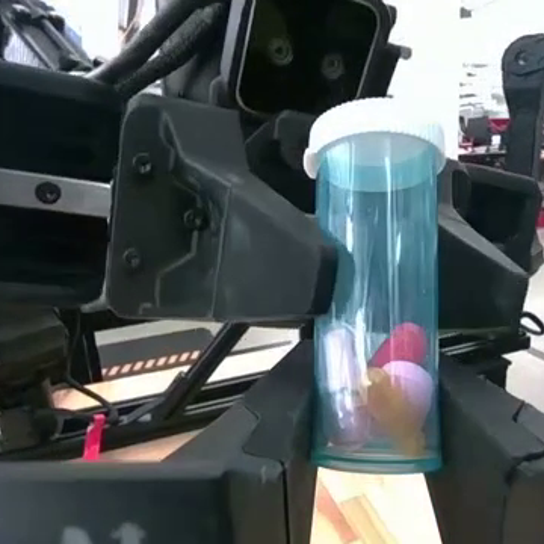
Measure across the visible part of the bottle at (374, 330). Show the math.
Real span ≈ 6.0 cm
Edge pixels: (374, 98), (374, 472)
Span in pixels = 472 - 98 = 374 px
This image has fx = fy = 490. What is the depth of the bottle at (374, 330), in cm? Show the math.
Distance from the camera = focal length · real span / span in pixels = 490 · 6.0 / 374 = 7.9 cm
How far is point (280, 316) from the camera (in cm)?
8.5
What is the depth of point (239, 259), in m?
0.095
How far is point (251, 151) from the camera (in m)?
0.158
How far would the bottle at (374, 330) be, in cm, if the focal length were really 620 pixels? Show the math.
Distance from the camera = focal length · real span / span in pixels = 620 · 6.0 / 374 = 9.9 cm
